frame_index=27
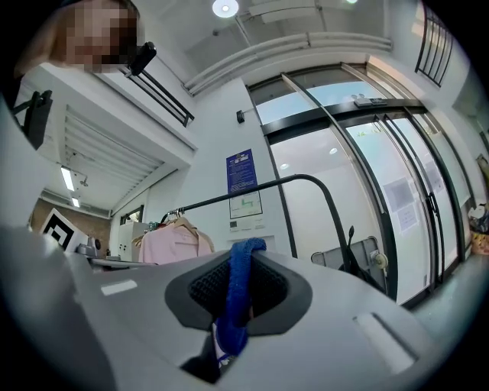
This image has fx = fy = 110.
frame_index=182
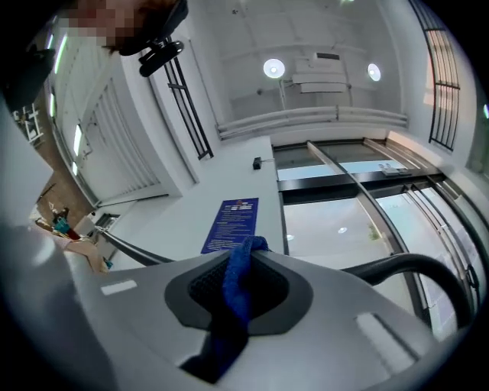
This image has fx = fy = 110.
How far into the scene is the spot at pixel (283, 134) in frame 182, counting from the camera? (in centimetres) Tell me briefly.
Its depth is about 256.8 centimeters.
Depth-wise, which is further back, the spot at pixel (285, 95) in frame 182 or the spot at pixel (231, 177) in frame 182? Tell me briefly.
the spot at pixel (285, 95) in frame 182
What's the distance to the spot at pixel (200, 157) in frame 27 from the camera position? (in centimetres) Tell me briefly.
That's 146.3 centimeters.
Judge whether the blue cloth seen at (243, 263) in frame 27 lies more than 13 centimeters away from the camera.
No.
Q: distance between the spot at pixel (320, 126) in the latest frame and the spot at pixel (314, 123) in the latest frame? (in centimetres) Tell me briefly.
Somewhere around 19.5 centimeters.
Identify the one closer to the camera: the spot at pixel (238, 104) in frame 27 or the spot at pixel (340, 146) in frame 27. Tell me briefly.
The spot at pixel (340, 146) in frame 27 is the nearer one.
